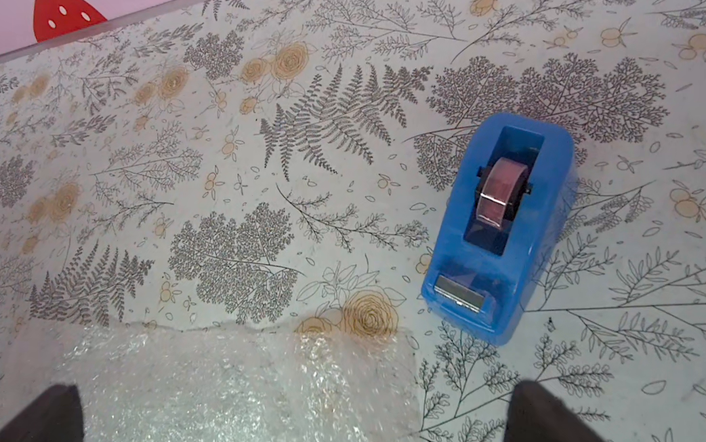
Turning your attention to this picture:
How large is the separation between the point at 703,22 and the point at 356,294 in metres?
0.277

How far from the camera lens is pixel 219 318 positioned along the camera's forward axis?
0.360 m

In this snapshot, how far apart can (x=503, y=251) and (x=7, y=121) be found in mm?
654

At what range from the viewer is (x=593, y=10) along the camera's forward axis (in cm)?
33.8

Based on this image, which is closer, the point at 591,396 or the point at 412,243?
the point at 591,396

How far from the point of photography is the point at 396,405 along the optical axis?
0.957 feet

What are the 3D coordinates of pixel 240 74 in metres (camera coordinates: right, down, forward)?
(-0.115, -0.140, 0.439)

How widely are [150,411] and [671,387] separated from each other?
0.327 meters

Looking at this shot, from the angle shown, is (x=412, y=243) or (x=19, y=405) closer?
(x=412, y=243)

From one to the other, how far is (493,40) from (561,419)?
1.048 ft

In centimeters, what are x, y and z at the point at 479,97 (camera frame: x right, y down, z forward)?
(9.1, -8.7, 34.6)

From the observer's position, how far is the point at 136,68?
0.506 m

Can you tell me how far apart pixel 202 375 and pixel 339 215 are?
0.151m

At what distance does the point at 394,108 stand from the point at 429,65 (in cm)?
4.4

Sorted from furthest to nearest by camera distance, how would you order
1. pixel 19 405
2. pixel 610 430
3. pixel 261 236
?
pixel 19 405 > pixel 261 236 > pixel 610 430

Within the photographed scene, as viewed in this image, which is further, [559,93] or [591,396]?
[559,93]

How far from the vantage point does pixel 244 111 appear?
0.421m

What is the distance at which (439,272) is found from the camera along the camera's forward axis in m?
0.273

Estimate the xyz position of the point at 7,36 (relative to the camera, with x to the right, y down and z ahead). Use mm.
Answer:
(-557, -275, 635)

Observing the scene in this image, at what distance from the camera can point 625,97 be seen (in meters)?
0.312

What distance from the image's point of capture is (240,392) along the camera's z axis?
0.332m

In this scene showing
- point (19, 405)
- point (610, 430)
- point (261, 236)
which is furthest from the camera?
point (19, 405)

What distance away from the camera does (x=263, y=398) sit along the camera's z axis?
1.067 feet
